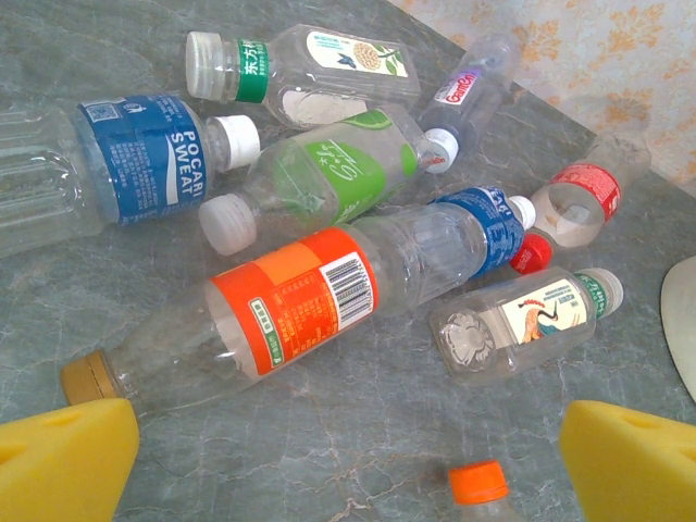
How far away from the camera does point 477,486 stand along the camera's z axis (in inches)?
9.01

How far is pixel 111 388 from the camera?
0.173 metres

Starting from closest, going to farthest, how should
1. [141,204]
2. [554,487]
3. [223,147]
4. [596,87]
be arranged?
[141,204] < [223,147] < [554,487] < [596,87]

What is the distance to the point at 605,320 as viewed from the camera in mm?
388

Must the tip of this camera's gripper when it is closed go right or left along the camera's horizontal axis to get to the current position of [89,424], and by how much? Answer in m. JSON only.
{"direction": "left", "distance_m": 0.048}

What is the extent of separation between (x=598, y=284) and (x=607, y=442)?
28.8 cm

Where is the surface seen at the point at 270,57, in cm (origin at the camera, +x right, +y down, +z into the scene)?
(-4.7, -13.4, 27.8)

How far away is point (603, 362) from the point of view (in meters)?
0.365

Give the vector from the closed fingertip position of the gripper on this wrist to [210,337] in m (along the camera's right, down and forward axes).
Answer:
(-0.060, -0.001, 0.096)

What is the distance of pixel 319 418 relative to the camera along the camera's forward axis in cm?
24.8

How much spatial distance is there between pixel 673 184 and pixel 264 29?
0.545 metres

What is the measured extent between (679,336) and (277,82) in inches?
16.72

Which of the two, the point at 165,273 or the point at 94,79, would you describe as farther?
the point at 94,79

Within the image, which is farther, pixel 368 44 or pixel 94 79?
pixel 368 44

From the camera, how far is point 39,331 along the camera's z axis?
20.8 cm

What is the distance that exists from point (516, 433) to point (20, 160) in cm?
32.9

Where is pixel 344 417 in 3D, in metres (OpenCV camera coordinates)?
(0.001, 0.092, 0.254)

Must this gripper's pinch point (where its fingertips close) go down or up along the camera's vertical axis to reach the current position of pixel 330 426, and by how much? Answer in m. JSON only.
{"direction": "down", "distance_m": 0.061}

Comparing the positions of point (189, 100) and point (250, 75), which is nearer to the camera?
point (250, 75)

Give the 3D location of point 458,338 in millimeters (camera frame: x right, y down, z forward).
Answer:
(77, 51, 285)

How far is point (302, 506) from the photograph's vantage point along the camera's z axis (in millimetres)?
226

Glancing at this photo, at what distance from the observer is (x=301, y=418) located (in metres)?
0.243

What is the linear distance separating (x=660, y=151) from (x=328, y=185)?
0.517m

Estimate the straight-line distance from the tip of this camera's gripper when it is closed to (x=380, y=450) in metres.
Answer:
0.181

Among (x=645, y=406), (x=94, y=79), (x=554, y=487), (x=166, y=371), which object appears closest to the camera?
(x=166, y=371)

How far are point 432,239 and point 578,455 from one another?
0.173 metres

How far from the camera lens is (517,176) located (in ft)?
1.375
